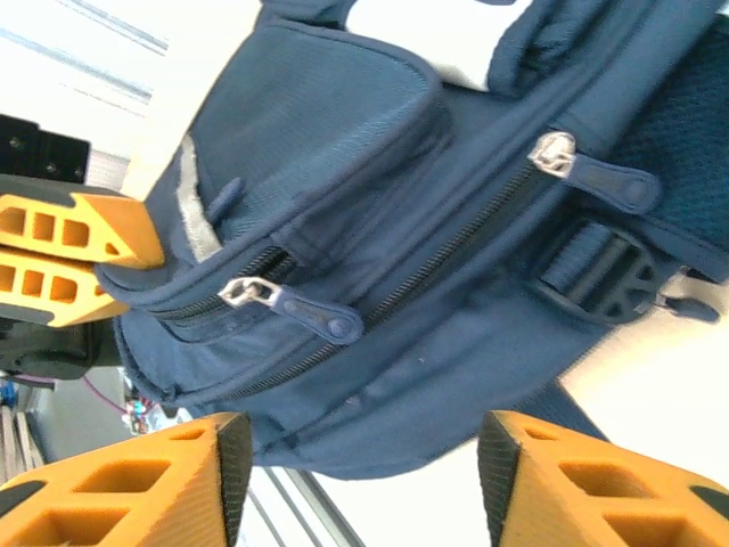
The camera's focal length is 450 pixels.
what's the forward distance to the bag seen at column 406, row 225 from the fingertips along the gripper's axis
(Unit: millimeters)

81

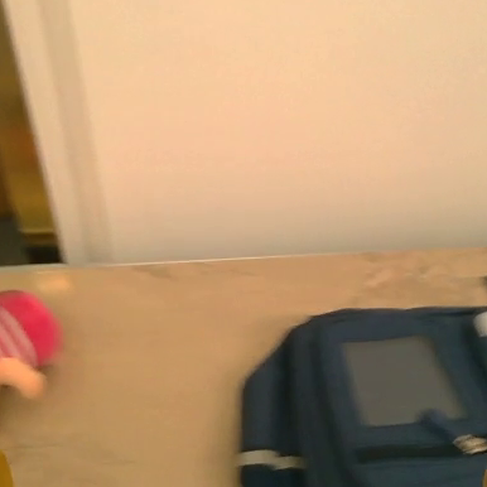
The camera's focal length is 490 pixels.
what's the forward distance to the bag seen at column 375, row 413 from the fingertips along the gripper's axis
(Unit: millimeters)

210

